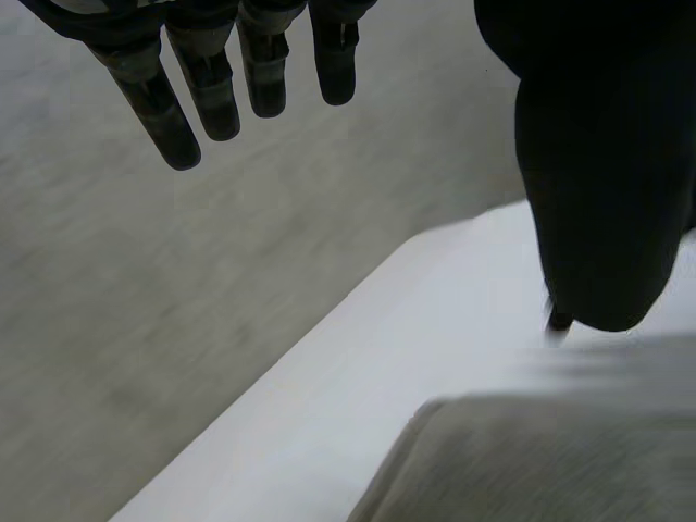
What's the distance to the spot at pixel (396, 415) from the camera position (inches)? 15.6 in.
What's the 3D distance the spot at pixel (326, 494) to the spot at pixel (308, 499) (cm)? That's roughly 1.9 cm.
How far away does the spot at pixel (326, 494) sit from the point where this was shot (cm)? The spot at pixel (326, 494) sits about 35.0 cm away.
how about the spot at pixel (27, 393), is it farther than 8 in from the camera yep
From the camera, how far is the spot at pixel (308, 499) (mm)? Estimated at 357 mm.
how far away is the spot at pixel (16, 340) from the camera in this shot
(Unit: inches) The spot at pixel (16, 340) sits about 19.3 in away.
